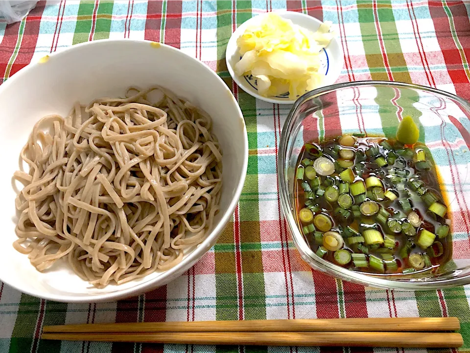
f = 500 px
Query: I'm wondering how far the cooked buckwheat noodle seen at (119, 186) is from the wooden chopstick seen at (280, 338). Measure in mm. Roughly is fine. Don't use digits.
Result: One hundred twenty-four millimetres
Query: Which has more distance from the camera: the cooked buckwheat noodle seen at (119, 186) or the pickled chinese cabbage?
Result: The pickled chinese cabbage
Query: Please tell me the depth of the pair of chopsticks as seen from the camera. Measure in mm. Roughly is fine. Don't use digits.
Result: Two hundred eighty-three millimetres
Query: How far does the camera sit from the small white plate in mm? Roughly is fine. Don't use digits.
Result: Three hundred eighty-seven millimetres
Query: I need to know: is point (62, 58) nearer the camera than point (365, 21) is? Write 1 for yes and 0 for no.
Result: 1
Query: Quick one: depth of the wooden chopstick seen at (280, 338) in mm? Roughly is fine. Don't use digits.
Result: Two hundred eighty-one millimetres
